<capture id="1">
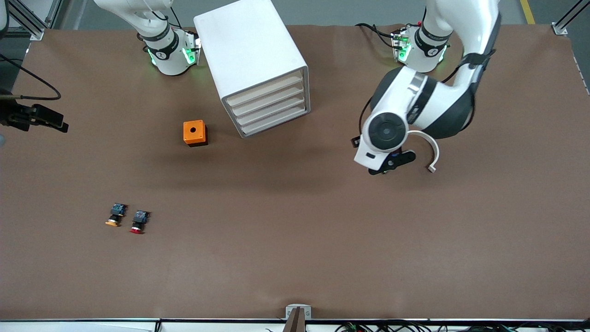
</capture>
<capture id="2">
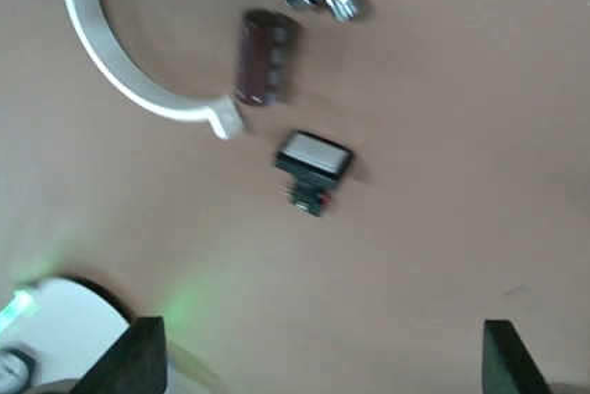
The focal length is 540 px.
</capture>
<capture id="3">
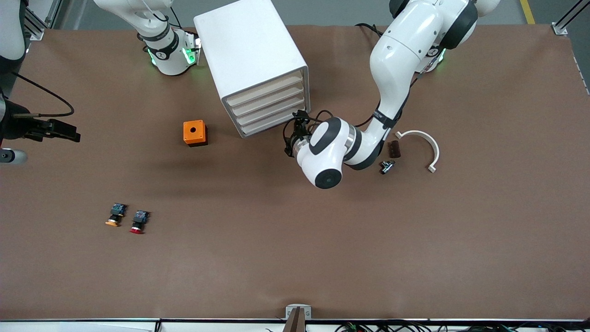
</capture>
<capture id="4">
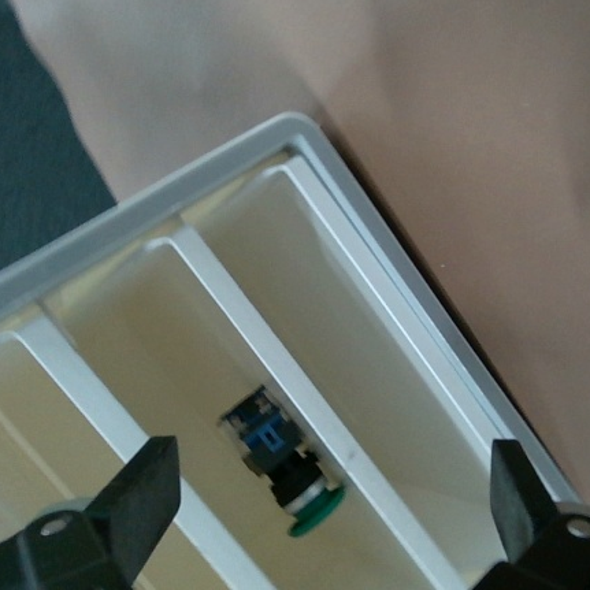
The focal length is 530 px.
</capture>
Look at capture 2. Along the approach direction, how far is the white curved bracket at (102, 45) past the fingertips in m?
about 0.257 m
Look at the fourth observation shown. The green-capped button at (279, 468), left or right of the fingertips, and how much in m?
left: 0.035 m
